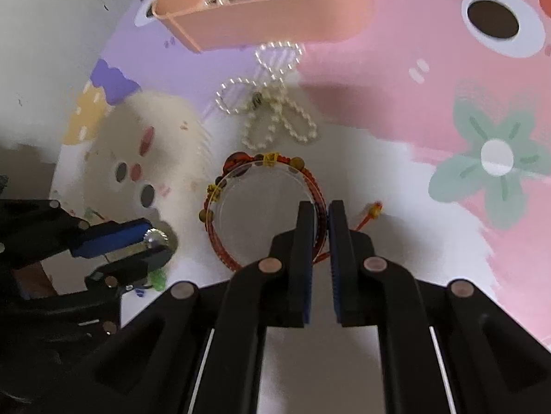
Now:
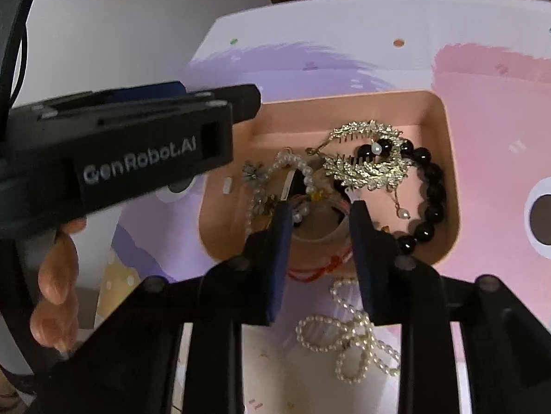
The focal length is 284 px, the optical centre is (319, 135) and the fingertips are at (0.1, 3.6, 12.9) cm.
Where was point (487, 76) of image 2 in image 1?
out of view
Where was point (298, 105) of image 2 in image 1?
out of view
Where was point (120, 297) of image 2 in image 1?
[86, 119]
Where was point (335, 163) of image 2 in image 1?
out of view
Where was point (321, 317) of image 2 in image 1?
[241, 78]
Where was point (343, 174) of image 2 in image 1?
out of view
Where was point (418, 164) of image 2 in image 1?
out of view
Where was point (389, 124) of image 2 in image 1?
out of view
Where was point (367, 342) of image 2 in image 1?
[278, 98]
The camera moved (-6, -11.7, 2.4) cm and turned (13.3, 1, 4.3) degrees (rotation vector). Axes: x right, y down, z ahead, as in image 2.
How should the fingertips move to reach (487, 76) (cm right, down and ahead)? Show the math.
In image 1: out of view, so can't triangulate
Depth by eye: about 23.7 cm
Right of the camera: about 16.3 cm
Down from the camera: about -5.7 cm
From the fingertips = (right, down, depth) - fingertips = (16.3, -5.7, 23.7) - (0.1, 3.6, 12.9) = (16.2, -9.3, 10.8) cm
Between the fingers? no
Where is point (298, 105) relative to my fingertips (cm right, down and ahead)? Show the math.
In image 1: out of view, so can't triangulate
Depth by eye: about 22.2 cm
Right of the camera = (x - centre x) * depth / focal length = (298 - 319) * 22.2 / 284 = -1.6 cm
Down from the camera = (y - centre y) * depth / focal length = (105 - 135) * 22.2 / 284 = -2.3 cm
From the fingertips = (right, down, depth) - fingertips = (-1.6, -2.3, 22.2) - (0.1, 3.6, 12.9) = (-1.7, -5.9, 9.3) cm
Between the fingers? no
